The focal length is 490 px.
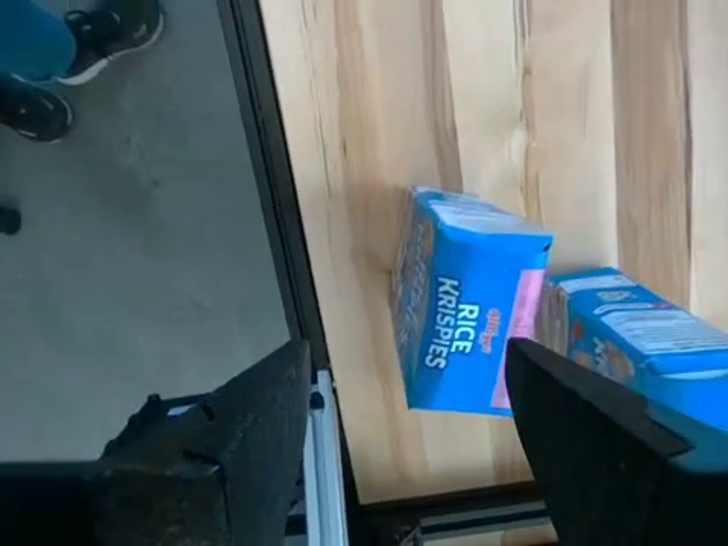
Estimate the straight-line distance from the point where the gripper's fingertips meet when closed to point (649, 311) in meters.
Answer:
0.16

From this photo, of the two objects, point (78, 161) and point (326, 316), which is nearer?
point (326, 316)

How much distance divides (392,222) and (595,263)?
0.13 metres

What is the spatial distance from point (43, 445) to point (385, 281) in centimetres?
138.6

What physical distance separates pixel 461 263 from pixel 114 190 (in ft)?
3.66

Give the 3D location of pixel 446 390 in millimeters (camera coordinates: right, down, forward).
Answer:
(30, 43, 179)

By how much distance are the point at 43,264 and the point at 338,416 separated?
1.10 m

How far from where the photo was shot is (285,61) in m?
0.27

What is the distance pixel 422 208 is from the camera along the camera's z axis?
210 mm

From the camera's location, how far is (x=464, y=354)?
17.4 centimetres

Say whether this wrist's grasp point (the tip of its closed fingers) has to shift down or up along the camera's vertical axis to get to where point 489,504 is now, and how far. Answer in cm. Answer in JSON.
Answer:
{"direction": "down", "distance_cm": 13.7}

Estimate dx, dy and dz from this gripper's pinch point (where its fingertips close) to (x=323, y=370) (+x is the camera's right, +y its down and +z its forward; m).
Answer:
(-0.037, 0.044, 0.205)

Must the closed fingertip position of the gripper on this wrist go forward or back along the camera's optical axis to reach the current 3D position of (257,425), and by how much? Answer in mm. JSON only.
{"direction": "back", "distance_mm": 38}

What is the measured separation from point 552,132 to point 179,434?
0.27 meters

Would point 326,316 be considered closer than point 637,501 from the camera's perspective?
No

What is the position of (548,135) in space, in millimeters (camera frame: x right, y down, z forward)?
(104, -78, 276)

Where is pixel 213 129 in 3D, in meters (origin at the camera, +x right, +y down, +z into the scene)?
(-0.329, -0.313, 1.073)

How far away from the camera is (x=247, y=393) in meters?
0.08

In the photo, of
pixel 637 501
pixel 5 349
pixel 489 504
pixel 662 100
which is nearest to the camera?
pixel 637 501

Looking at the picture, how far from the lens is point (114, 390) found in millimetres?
1240

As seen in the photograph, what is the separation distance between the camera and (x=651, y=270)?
0.972 feet

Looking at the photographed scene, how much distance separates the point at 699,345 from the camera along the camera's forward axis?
186 mm

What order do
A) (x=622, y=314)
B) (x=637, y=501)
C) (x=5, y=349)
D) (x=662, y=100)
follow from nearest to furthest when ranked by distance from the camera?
(x=637, y=501)
(x=622, y=314)
(x=662, y=100)
(x=5, y=349)

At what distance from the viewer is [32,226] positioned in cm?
111.6

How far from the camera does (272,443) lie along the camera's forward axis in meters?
0.08

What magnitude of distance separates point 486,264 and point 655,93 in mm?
187

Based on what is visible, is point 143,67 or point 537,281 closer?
point 537,281
